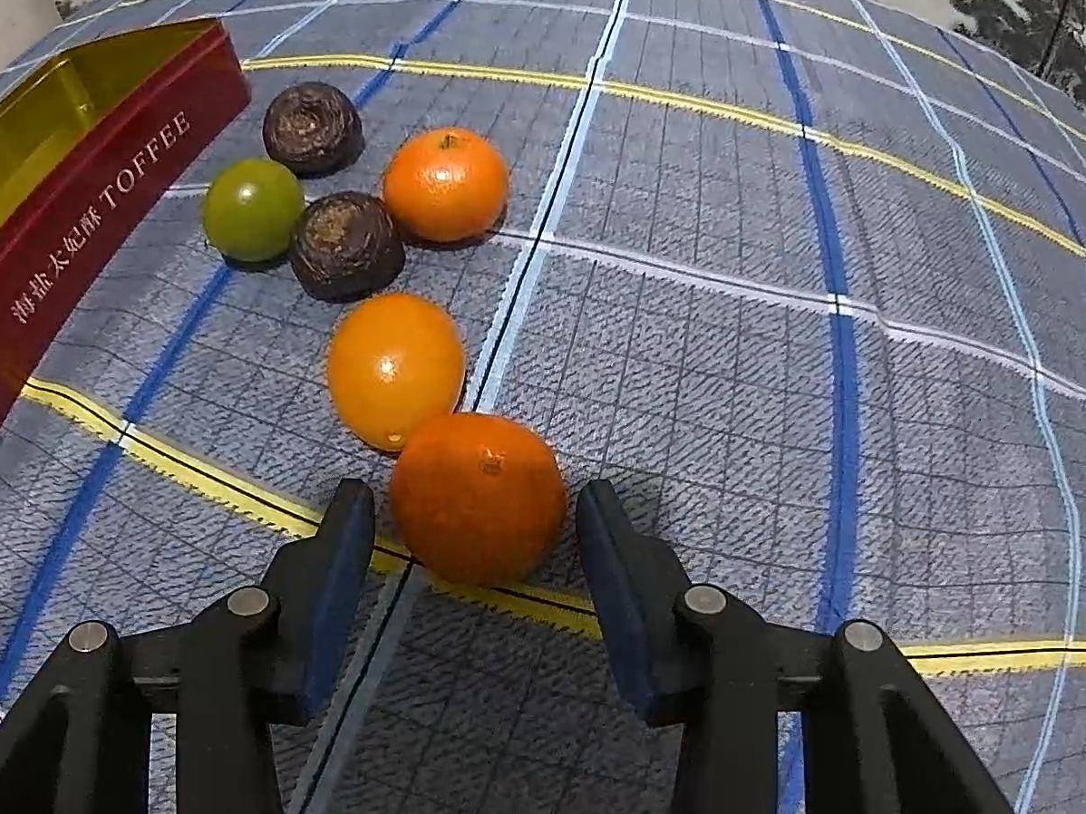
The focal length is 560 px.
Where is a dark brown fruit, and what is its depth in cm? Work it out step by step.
Position in the image: (348, 253)
Edges: (291, 263), (396, 228)
Size in the image = √((396 - 291)² + (263 - 228)²) = 111 px
Actual size ≈ 3.4 cm
Depth = focal length × actual size / size in the image = 560 × 3.4 / 111 = 17.2 cm
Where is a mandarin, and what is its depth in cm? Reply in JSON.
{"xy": [479, 498], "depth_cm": 10.5}
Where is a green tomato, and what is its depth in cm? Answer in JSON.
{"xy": [252, 203], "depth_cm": 16.5}
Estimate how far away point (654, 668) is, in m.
0.065
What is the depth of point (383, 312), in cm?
13.1
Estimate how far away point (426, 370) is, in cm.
12.6
